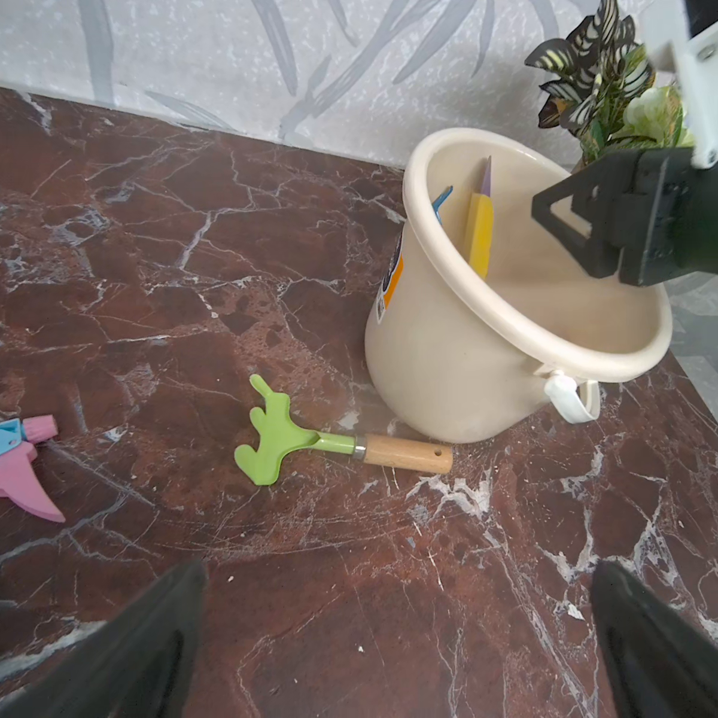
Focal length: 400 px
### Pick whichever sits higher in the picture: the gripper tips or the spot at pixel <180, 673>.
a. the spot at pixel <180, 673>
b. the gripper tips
b.

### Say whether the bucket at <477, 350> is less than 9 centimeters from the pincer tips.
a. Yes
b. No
b.

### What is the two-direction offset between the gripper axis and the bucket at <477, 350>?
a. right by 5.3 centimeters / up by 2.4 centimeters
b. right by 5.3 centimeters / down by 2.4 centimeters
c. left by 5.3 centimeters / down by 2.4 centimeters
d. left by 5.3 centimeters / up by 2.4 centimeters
b.

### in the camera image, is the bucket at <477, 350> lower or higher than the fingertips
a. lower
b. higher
b.

